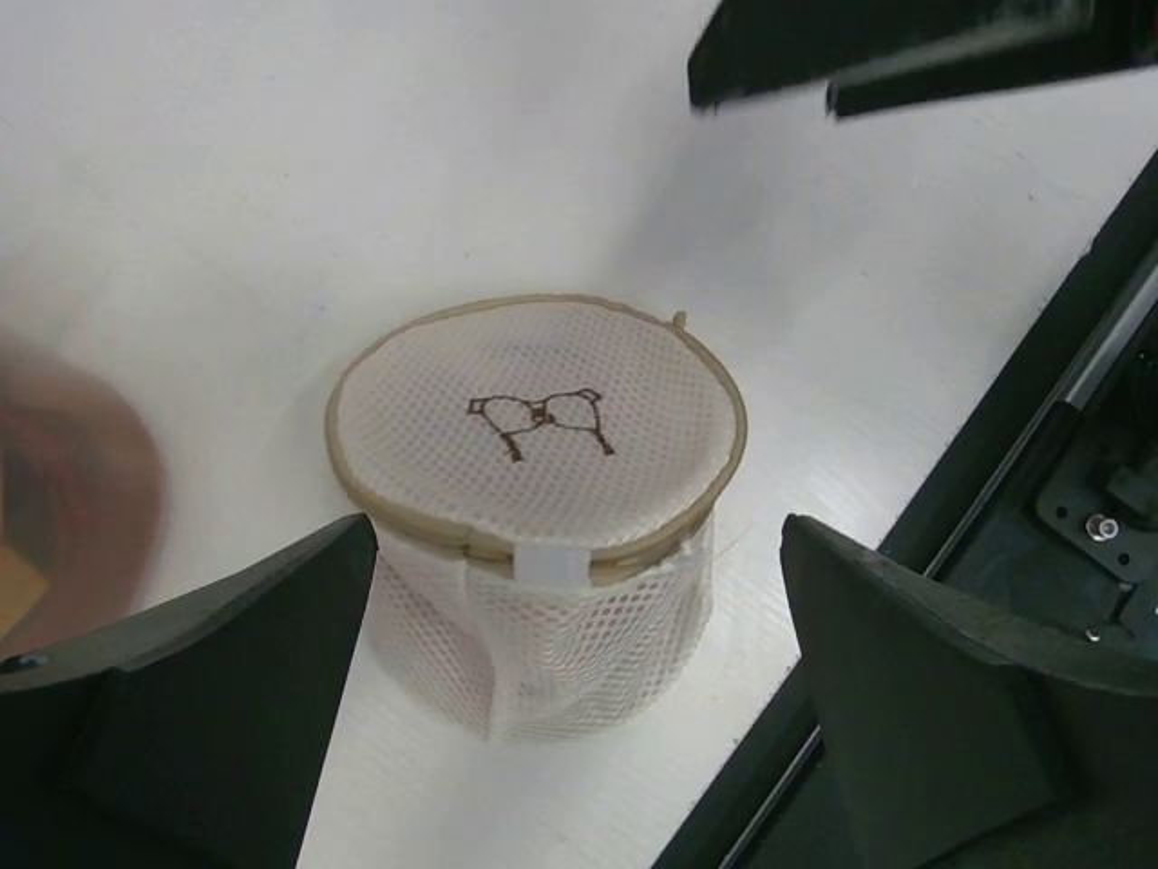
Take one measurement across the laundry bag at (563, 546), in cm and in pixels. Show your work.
Actual size: about 20.6 cm
Edges: (506, 300), (605, 724)
Size in the image = sqrt((605 - 506)^2 + (724 - 300)^2) = 435 px
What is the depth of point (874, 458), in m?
0.365
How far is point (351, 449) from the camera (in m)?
0.243
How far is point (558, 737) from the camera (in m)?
0.337
